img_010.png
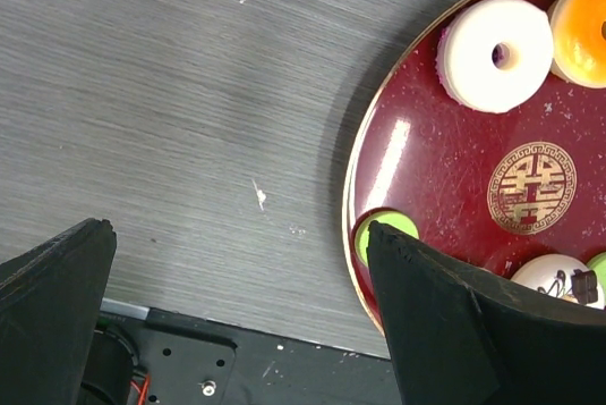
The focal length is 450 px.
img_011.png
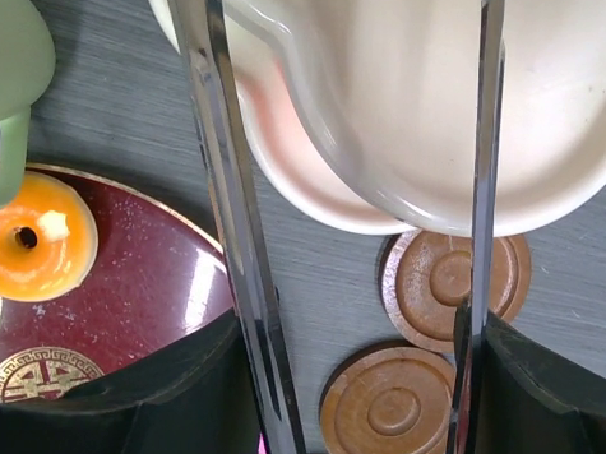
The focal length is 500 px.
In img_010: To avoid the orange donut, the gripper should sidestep left.
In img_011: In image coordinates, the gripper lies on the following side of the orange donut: right.
